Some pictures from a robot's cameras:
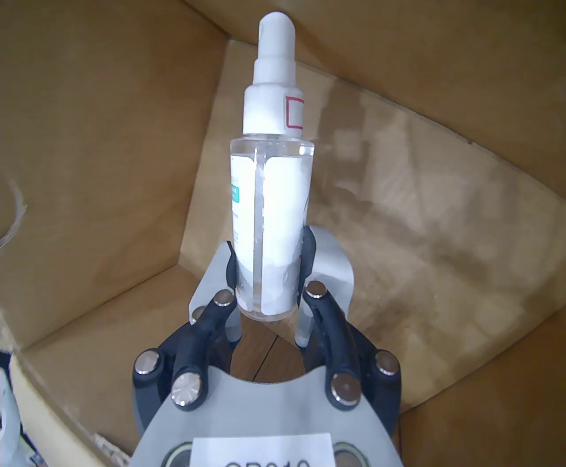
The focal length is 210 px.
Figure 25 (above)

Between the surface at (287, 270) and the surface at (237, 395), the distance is 58mm.
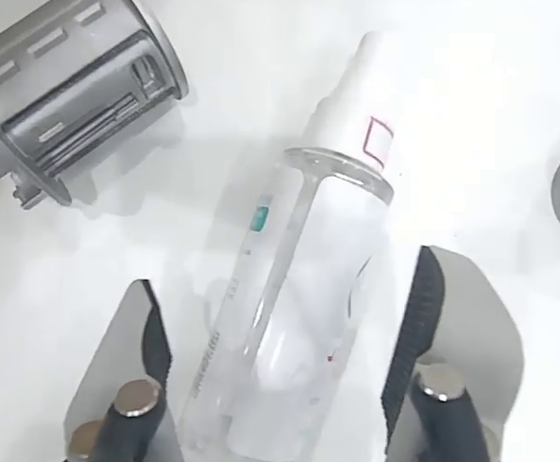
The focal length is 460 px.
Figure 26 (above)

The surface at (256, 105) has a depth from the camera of 178mm.
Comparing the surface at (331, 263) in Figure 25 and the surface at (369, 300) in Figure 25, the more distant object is the surface at (369, 300) in Figure 25.
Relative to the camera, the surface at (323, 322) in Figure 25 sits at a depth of 76mm.
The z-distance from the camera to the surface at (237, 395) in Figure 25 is 61mm.
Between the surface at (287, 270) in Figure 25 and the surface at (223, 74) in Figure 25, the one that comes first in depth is the surface at (287, 270) in Figure 25.
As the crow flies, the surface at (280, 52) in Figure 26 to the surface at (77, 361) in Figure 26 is 139mm.
